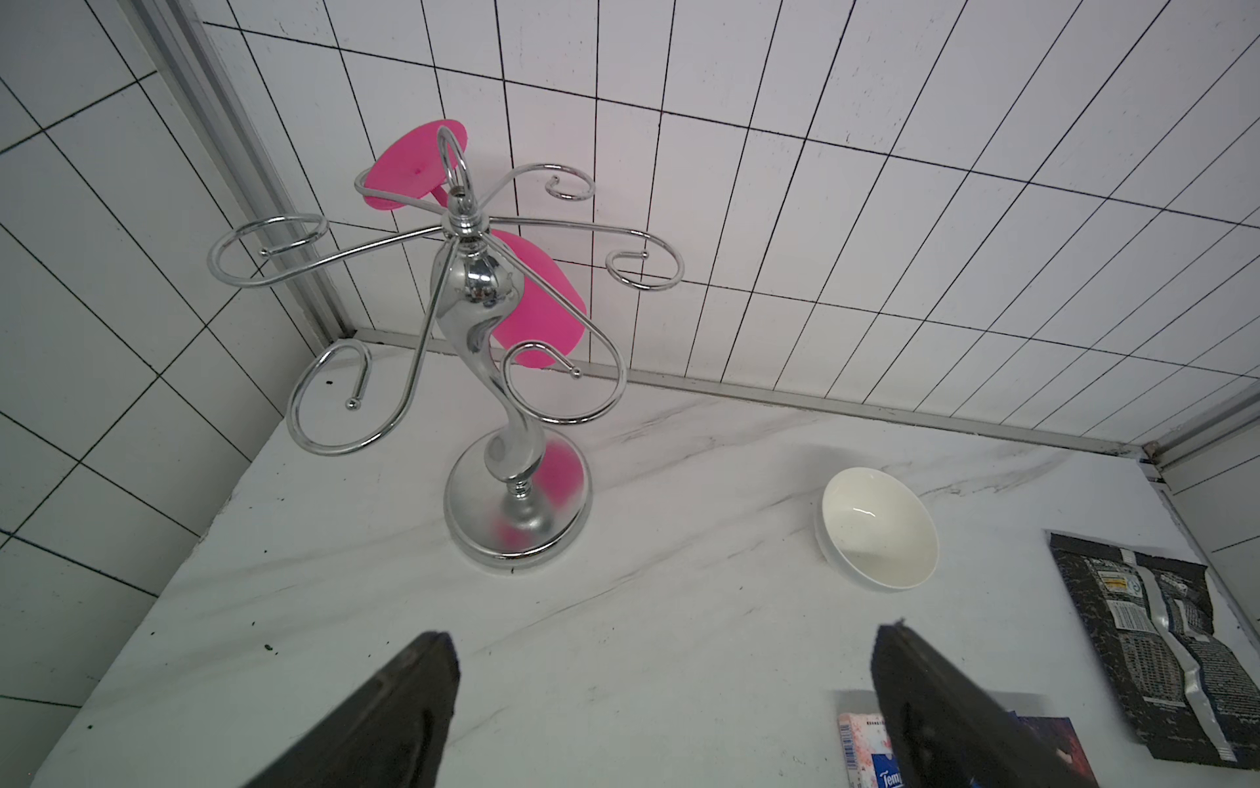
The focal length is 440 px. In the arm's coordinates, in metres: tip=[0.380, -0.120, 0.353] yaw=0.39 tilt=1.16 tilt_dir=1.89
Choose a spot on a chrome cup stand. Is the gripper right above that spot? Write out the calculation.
Chrome cup stand: pixel (518, 485)
Going straight down, the gripper lands at: (580, 742)
Error right in the image ≈ -0.079 m
Error up in the image ≈ 0.187 m
Image right, in the arm's axes = (cos(yaw), sin(yaw)) = (cos(0.39), sin(0.39)) = (0.925, 0.380)
Image up, in the arm's axes = (-sin(yaw), cos(yaw)) = (-0.380, 0.925)
Move = error right × image right + error up × image up = -0.079 × (0.925, 0.380) + 0.187 × (-0.380, 0.925) = (-0.144, 0.143) m
Target = tip + move = (0.380, -0.120) + (-0.144, 0.143) = (0.236, 0.023) m
Distance to move = √((-0.144)² + 0.143²) = 0.203 m
Lined up (within 0.02 m)? 0.203 ≥ 0.02, so no
